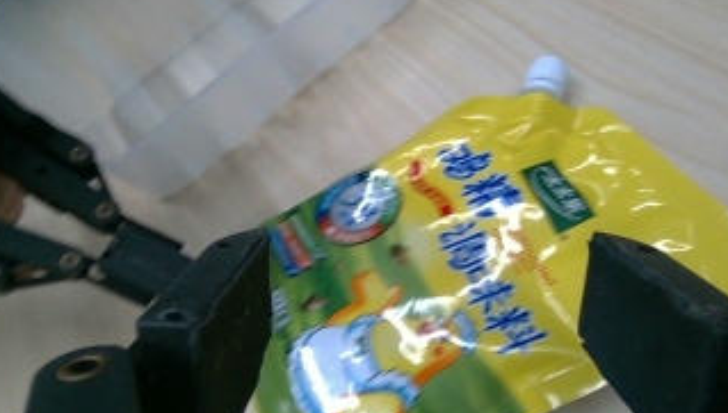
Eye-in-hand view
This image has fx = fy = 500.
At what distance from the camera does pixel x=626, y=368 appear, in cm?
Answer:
The depth is 8.5cm.
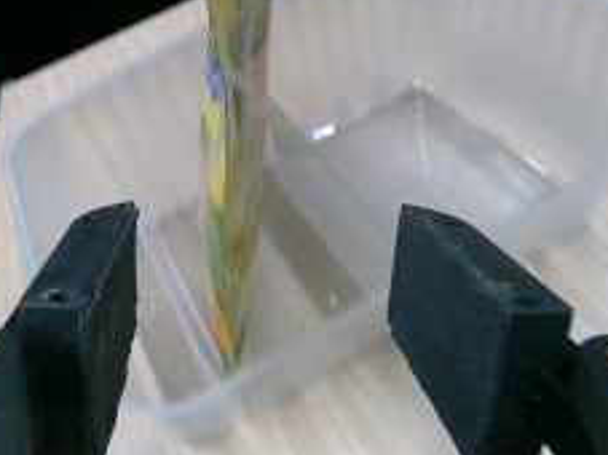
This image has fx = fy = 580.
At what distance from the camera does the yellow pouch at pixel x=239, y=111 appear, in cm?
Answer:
The depth is 14.4cm.
